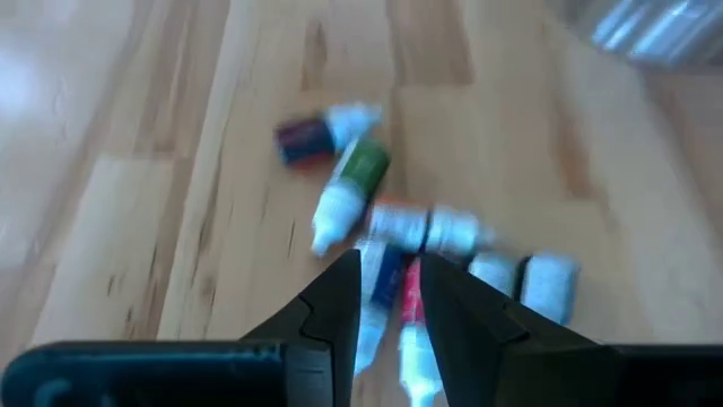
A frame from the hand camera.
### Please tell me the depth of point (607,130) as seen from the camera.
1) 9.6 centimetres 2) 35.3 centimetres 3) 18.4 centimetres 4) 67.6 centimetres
3

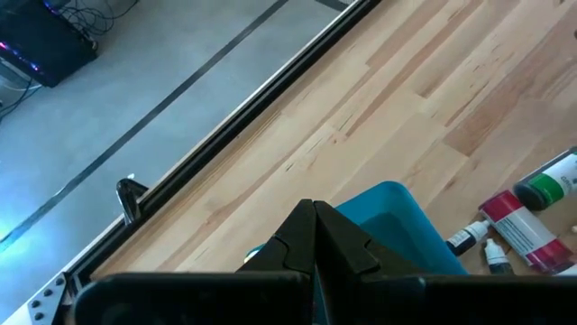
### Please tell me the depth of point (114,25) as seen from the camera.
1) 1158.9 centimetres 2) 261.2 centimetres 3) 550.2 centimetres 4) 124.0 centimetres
2

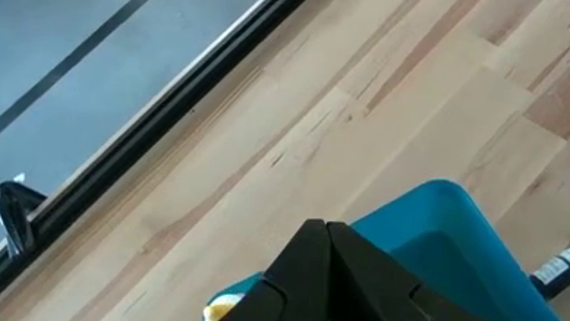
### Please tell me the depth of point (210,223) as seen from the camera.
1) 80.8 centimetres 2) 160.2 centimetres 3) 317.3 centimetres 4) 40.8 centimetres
4

